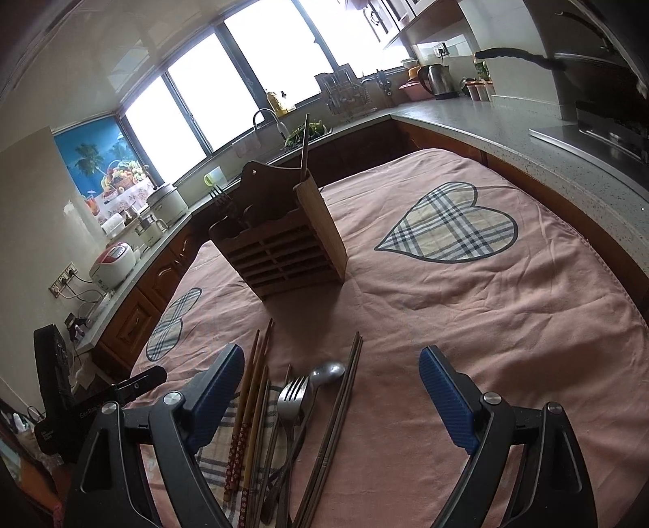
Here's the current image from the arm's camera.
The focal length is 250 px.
Find the distance between the pink tablecloth located at <466, 308> and the camera. Measure in inches. Roughly is fine. Leave out the unit. 8
Nearer to camera: the wooden utensil holder located at <280, 247>, or the grey kitchen counter located at <506, 121>? wooden utensil holder
Please estimate how far the metal fork located at <292, 396> lies from the grey kitchen counter located at <506, 121>. Measure in inches. Roughly is fine. Leave out the unit. 29
distance the kettle located at <439, 79> and the pink tablecloth located at <466, 308>
Measure in inches. Roughly is fine. Leave out the unit. 56
Range to the bamboo chopsticks located at <247, 410>? Measure in inches. Roughly is fine. Leave out the unit. 9
How far into the scene is the kettle located at <439, 79>, counting from the camera? Measure in inches. Roughly is fine. Leave out the unit. 37
How much farther from the camera is point <214, 291> than the metal fork located at <292, 396>? Measure in inches. Roughly is fine. Leave out the unit. 10
